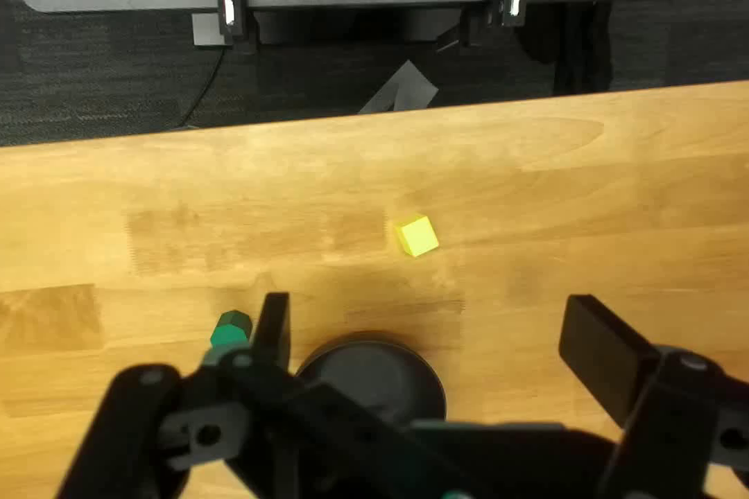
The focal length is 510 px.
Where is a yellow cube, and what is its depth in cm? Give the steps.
Pixel: (417, 236)
Edge pixels: (409, 220), (424, 252)
Span in the image = √((424 − 409)² + (252 − 220)²) = 35 px
Real span ≈ 3.6 cm
Depth = focal length × real span / span in the image = 510 × 3.6 / 35 = 52.5 cm
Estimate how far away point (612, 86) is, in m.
1.29
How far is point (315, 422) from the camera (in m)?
0.09
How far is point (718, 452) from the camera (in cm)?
11.4
